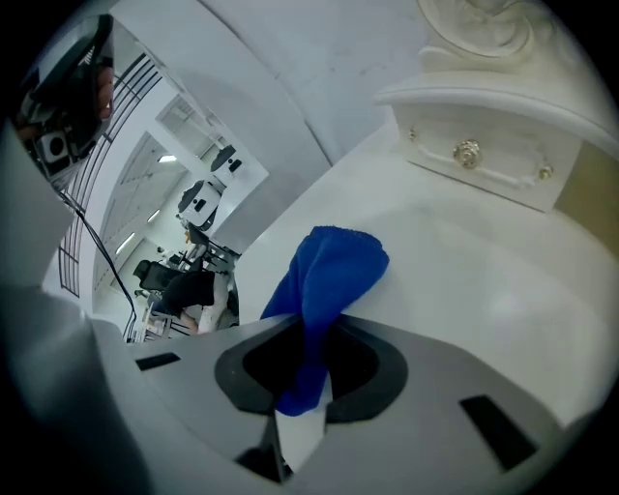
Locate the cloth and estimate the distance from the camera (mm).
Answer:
[333,271], 101 mm

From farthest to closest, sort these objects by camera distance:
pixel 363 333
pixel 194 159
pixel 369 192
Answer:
pixel 194 159, pixel 369 192, pixel 363 333

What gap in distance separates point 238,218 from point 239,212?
26 millimetres

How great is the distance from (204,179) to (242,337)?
2.637 metres

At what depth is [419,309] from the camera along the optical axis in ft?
0.282

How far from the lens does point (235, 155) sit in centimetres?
145.3

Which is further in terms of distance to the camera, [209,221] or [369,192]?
[209,221]

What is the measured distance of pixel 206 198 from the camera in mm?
1557

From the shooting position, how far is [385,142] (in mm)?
210

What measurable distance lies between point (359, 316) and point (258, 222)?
0.601 meters

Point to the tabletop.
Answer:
[484,289]

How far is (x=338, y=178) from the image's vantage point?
22.8 centimetres

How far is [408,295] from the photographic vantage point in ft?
0.313

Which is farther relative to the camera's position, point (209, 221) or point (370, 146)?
point (209, 221)

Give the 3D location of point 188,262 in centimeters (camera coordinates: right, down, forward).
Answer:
(-191.3, 28.2, 184.6)

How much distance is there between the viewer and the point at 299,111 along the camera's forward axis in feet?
1.471

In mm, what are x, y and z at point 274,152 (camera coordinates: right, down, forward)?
(-146, -354, 498)

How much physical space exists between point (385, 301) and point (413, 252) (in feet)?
0.154

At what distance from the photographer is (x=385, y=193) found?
157mm
